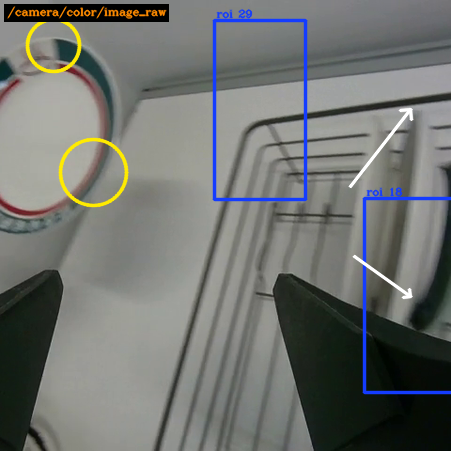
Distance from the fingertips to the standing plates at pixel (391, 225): 0.218 meters.
